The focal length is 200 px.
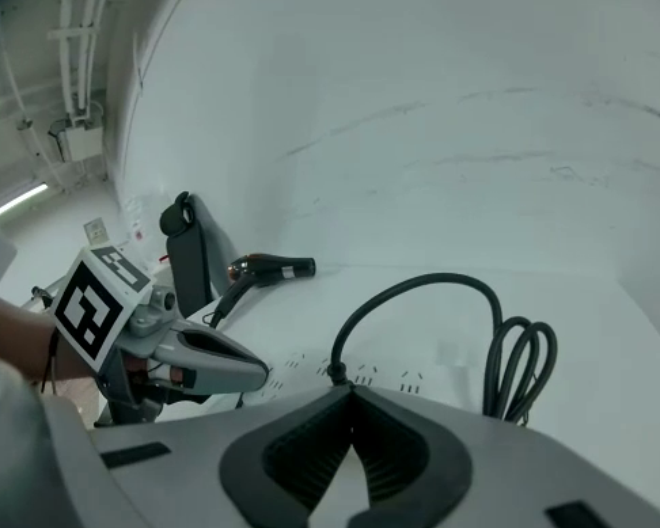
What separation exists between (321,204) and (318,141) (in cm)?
14.3

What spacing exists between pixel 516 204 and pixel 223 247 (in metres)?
1.02

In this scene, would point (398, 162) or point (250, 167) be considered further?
point (250, 167)

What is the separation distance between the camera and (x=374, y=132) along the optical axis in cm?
36.0

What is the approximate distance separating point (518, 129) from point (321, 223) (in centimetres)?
44.6

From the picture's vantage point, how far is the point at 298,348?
0.895 feet

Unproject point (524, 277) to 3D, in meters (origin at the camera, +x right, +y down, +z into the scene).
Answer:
(0.332, 0.014, 0.260)

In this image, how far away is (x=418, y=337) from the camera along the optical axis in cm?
22.8

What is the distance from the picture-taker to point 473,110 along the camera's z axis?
247 millimetres

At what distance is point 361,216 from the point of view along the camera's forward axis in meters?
0.45

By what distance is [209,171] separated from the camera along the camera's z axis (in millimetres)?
750

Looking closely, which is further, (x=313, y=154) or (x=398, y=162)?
(x=313, y=154)

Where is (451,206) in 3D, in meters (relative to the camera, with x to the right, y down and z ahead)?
(0.214, -0.108, 0.327)

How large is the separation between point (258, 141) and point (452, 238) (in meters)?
0.56

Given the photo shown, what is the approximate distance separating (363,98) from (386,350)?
1.452ft

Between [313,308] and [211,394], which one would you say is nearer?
[211,394]

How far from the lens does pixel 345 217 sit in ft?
1.54

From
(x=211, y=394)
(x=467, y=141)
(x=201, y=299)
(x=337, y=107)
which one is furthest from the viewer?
(x=201, y=299)

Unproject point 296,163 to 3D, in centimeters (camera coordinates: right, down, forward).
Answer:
(-8.6, -24.9, 49.4)

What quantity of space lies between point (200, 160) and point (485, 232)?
3.301ft

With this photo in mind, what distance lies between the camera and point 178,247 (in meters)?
0.96

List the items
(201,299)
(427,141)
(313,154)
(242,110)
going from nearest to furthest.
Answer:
(427,141)
(313,154)
(242,110)
(201,299)

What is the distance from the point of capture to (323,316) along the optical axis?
331 millimetres
